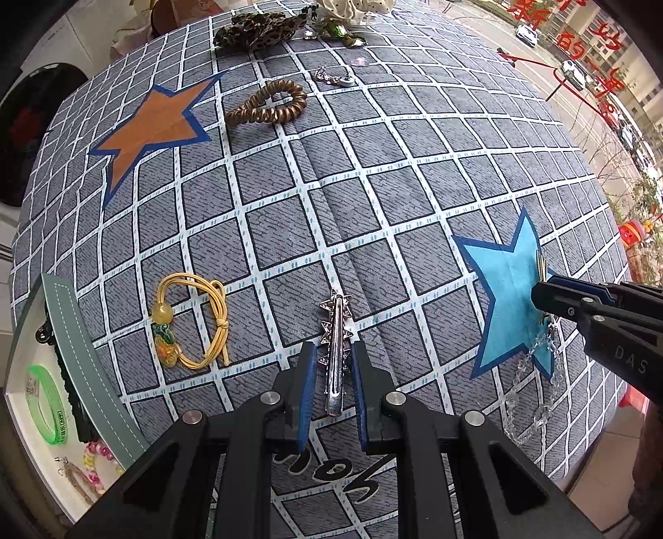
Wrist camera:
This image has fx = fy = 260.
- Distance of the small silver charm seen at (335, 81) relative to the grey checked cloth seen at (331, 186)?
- roughly 4.6 inches
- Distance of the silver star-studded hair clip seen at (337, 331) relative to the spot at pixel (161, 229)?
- roughly 5.2 inches
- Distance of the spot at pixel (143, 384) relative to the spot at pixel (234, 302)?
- roughly 3.4 inches
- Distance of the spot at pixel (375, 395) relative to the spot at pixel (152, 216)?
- roughly 6.8 inches
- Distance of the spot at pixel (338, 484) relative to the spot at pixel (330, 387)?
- roughly 2.6 inches
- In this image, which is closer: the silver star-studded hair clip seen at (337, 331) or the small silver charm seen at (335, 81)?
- the silver star-studded hair clip
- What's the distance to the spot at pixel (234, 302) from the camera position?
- roughly 5.3 inches
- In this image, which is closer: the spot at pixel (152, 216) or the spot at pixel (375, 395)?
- the spot at pixel (375, 395)
